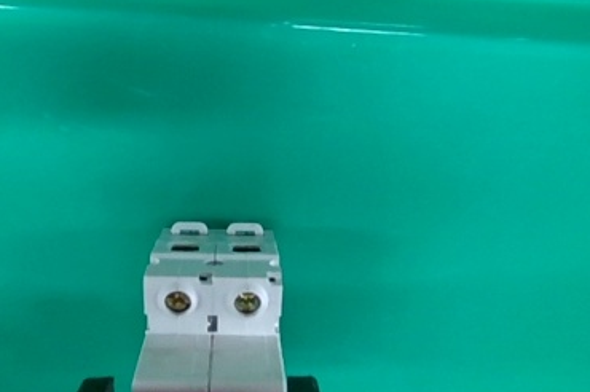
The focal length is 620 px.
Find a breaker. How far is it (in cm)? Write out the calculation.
Pixel: (209, 381)
Edge pixels: (134, 380), (284, 380)
Span in pixels = 284 - 134 = 150 px
Physical span ≈ 3.5 cm
Depth = focal length * physical span / span in pixels = 620 * 3.5 / 150 = 14.5 cm
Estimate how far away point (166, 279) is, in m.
0.160
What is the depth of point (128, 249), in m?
0.202
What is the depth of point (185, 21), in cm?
18.1
